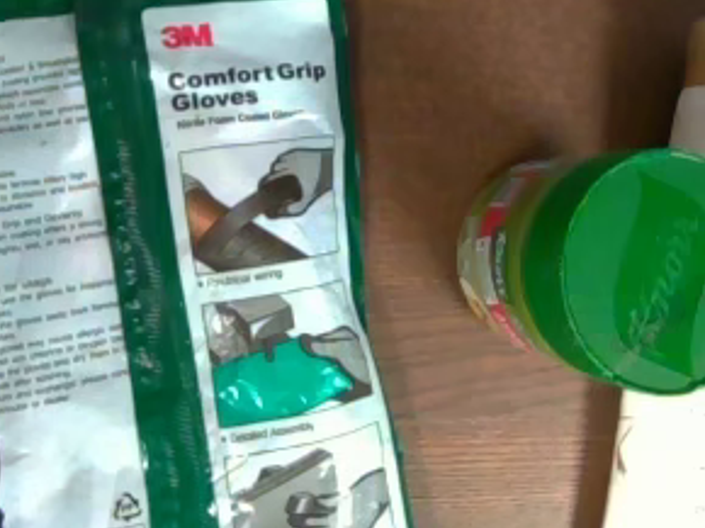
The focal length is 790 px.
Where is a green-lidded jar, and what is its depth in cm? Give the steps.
Location: (618, 261)
Endpoints: (617, 154), (617, 383)
Size in pixels = 383 - 154 = 229 px
Physical size ≈ 5.9 cm
Depth = focal length * physical size / size in pixels = 790 * 5.9 / 229 = 20.4 cm
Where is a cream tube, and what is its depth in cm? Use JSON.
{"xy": [703, 475], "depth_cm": 27.5}
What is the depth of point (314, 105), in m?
0.26
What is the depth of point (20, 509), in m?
0.23
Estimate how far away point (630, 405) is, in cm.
28.1
